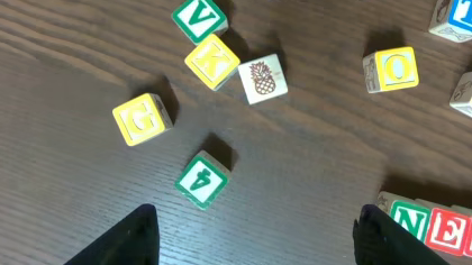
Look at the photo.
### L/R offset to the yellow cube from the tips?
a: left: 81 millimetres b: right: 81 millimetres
a

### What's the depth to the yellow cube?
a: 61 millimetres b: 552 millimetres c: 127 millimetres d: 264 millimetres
d

